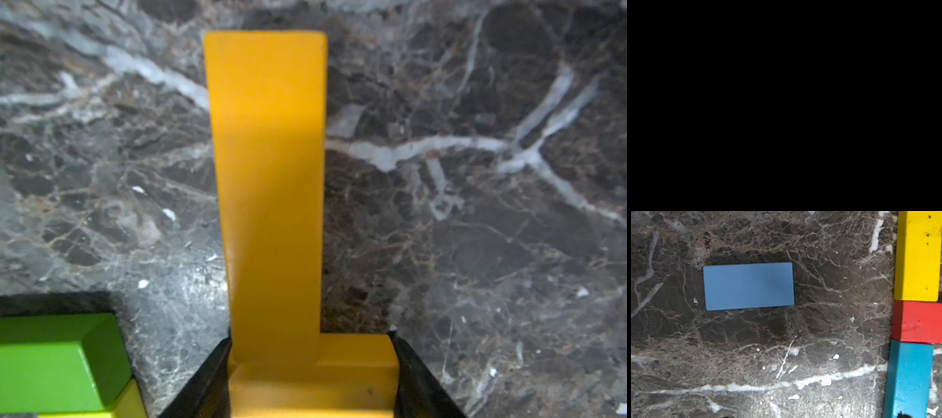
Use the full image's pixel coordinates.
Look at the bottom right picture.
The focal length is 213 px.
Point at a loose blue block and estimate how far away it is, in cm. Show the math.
Position in the image: (749, 285)
Opposite edges: (704, 288), (793, 283)
Span in pixels = √((793 − 704)² + (288 − 283)²) = 89 px
Physical span ≈ 6.1 cm
Distance = focal length × physical span / span in pixels = 213 × 6.1 / 89 = 14.6 cm
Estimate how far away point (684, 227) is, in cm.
15.4
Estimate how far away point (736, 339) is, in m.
0.162
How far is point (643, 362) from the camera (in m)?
0.155
